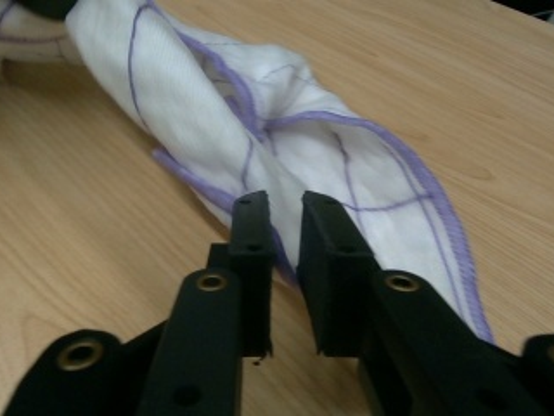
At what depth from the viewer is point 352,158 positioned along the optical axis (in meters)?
0.180

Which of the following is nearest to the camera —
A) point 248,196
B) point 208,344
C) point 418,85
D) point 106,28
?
point 208,344

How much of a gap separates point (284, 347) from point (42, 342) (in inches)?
3.59

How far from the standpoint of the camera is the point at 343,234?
0.083m

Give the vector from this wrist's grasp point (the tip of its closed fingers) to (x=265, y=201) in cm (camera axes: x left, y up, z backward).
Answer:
(0.3, 0.8, 1.4)

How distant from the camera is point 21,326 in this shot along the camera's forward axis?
135 mm

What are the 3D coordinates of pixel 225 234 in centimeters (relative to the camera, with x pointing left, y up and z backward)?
(2.4, -1.3, -17.4)

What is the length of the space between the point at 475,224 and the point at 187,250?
14.6 centimetres

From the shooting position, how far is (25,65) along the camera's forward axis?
0.235 m

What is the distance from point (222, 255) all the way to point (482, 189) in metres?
0.182

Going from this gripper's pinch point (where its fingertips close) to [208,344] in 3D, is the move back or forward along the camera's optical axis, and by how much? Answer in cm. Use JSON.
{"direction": "back", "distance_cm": 5.7}

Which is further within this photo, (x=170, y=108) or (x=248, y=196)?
(x=170, y=108)

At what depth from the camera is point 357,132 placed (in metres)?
0.182

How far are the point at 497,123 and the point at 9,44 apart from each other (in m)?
0.291

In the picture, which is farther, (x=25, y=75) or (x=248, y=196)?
(x=25, y=75)

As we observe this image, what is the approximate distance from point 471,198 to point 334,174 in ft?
0.284

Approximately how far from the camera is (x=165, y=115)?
0.516 ft

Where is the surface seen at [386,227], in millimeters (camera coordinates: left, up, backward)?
(-47, -9, -166)

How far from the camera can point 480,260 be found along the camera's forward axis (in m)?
0.186

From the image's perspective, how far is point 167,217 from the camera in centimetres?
17.6

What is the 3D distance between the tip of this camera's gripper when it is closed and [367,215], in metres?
0.068

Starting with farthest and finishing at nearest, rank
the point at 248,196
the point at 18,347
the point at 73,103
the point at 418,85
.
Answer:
the point at 418,85
the point at 73,103
the point at 18,347
the point at 248,196

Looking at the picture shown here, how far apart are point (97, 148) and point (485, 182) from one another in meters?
0.217

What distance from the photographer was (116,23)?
15.5cm

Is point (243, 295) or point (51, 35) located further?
point (51, 35)

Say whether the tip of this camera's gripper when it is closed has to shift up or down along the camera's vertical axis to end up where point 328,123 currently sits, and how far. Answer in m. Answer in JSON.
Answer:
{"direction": "up", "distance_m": 0.048}

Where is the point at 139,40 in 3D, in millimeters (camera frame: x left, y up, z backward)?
(58, 71, -155)
